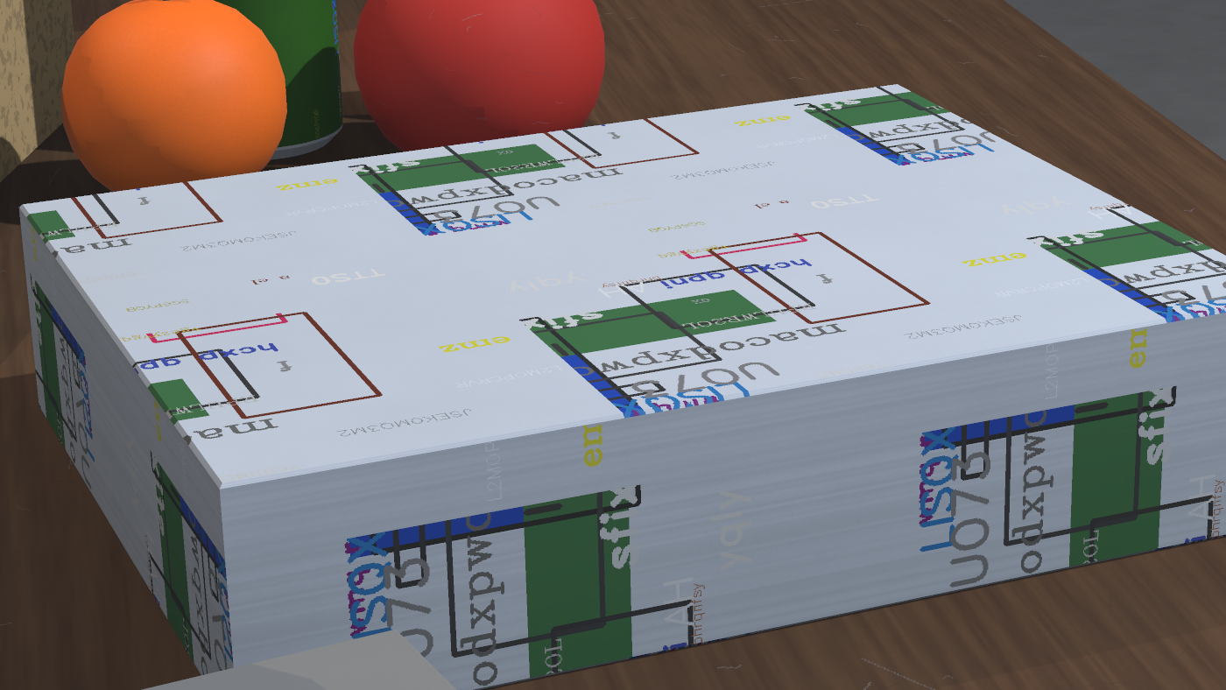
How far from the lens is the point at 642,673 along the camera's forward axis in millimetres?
578

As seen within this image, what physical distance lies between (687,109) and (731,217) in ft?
0.927

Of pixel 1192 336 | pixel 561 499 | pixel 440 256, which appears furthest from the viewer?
pixel 440 256

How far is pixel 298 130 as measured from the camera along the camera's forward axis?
91.0 centimetres

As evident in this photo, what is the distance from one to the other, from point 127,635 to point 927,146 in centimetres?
24.6

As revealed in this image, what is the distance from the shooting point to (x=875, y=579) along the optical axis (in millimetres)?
599

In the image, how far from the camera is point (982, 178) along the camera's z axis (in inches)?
27.58

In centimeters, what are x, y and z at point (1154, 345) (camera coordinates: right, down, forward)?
(11.3, 0.0, 60.7)

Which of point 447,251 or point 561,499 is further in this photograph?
point 447,251

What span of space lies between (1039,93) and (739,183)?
0.946ft

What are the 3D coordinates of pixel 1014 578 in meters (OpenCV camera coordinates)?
(0.085, 0.049, 0.613)

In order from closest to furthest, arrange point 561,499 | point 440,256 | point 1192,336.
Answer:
1. point 561,499
2. point 1192,336
3. point 440,256

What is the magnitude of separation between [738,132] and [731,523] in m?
0.184

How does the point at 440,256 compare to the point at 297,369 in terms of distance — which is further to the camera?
the point at 440,256

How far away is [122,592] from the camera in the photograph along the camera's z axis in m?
0.619

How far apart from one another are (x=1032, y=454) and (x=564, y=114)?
299 millimetres

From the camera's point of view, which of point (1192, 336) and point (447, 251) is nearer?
point (1192, 336)

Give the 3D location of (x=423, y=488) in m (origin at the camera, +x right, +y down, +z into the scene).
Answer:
(-0.036, 0.027, 0.552)

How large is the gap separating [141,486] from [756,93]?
0.409m

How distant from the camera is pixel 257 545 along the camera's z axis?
0.543 m

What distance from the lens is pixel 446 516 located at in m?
0.556

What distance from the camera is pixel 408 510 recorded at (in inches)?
21.76

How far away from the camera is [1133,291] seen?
62.3cm
